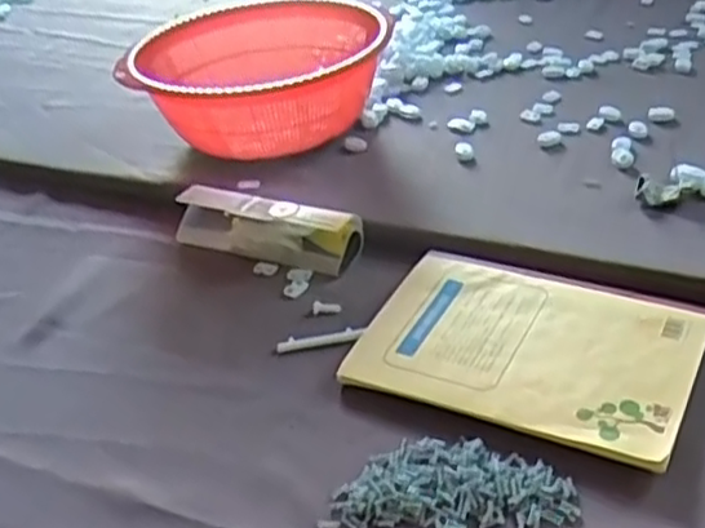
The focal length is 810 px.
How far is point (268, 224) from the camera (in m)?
0.622
